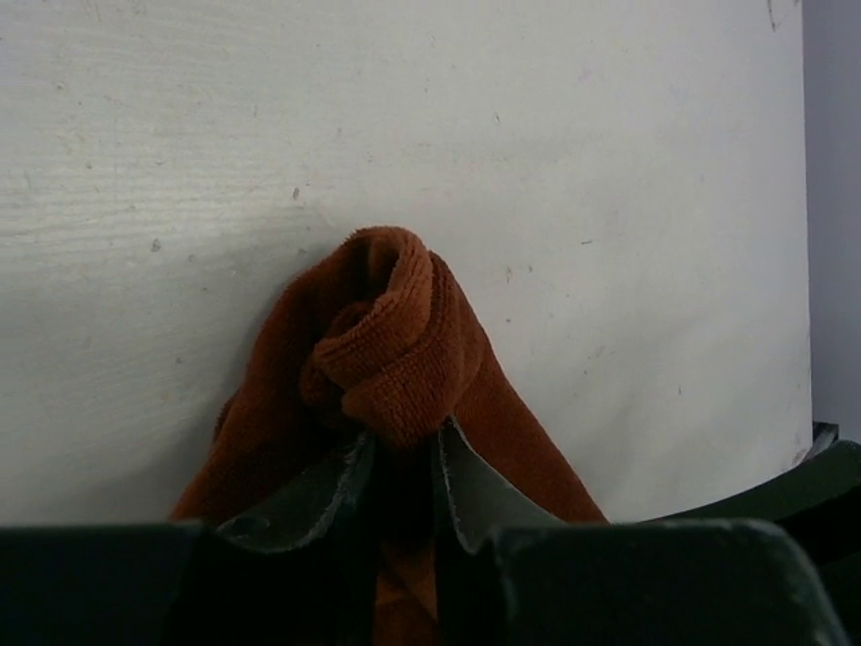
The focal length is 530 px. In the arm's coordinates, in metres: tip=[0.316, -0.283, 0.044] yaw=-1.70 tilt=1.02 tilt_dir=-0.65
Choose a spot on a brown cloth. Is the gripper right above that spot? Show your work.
Brown cloth: pixel (374, 343)
Spot straight below the gripper: (346, 399)
Offset right in the picture ≈ -0.023 m, after correcting for the viewing angle (in raw pixels, the point is right of the landing spot)
Offset up in the picture ≈ 0.020 m
Picture right, in the arm's axes = (cos(yaw), sin(yaw)) = (cos(-1.70), sin(-1.70)) = (-0.129, -0.992)
Picture up, in the arm's axes = (-sin(yaw), cos(yaw)) = (0.992, -0.129)
Move = offset right × picture right + offset up × picture up = -0.023 × (-0.129, -0.992) + 0.020 × (0.992, -0.129) = (0.023, 0.020) m
Goal = tip + move = (0.316, -0.283) + (0.023, 0.020) = (0.339, -0.263) m
Length of the move = √(0.023² + 0.020²) = 0.030 m
Lined up (within 0.02 m)? 0.030 ≥ 0.02, so no
